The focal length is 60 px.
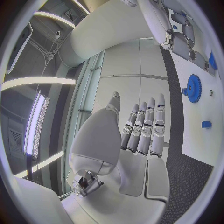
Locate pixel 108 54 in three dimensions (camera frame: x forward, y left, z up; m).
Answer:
(1.360, 0.106, 1.194)

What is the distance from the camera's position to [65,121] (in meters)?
1.414

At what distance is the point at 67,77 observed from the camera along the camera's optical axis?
151.4 cm

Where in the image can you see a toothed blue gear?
[192,88]

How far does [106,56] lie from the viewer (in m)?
1.387

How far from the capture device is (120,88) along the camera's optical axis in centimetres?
108.1

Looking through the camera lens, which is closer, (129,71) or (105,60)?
(129,71)

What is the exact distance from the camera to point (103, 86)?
1.252 meters

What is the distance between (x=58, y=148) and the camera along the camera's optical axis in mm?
1366

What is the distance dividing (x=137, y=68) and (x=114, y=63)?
1.774 feet

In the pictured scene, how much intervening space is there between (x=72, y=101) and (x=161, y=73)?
2103 mm

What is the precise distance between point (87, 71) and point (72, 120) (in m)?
1.421

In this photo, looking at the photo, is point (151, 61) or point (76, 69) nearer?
point (151, 61)

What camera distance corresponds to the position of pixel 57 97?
4.425 ft

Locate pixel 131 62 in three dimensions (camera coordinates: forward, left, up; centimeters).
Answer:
(106.4, -35.8, 80.0)

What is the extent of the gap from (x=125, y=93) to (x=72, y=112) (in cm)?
157.5

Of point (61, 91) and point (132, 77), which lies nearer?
point (132, 77)

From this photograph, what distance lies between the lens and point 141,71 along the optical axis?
0.952 meters
